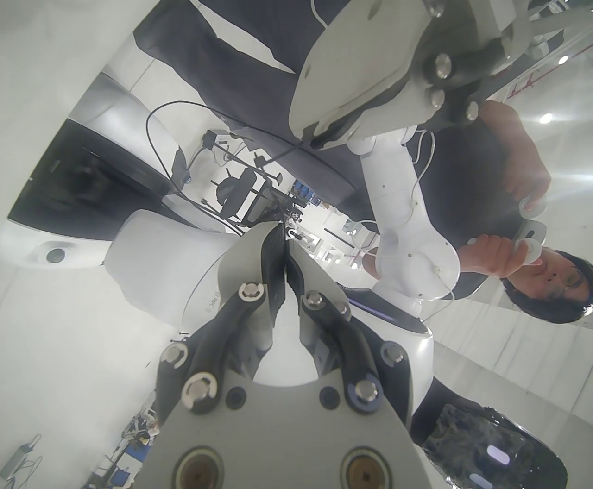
How long would a straight line from the point at (x=253, y=78) to the point at (x=73, y=185) be, in inches?
24.2 inches
The point at (x=73, y=185) — depth, in inches?
24.7 inches
What's the depth of the point at (x=377, y=475) in this frame, in inches?
1.8 inches
